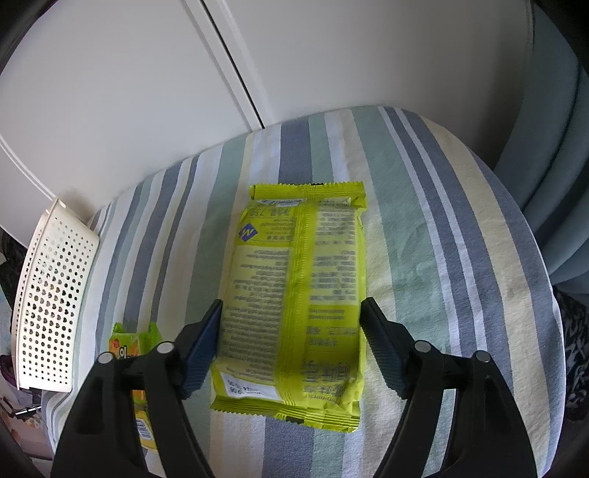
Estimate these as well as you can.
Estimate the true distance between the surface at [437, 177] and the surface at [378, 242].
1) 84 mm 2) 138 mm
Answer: 1)
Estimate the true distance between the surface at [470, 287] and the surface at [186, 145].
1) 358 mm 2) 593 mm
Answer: 1)
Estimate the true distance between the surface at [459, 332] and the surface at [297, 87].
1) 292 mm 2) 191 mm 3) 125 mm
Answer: 1)
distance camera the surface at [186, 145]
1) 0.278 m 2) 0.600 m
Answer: 1)
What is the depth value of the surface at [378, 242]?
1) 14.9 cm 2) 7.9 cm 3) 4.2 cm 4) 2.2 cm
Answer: 1)
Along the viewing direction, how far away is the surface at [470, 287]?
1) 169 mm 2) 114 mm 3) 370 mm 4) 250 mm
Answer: 2)
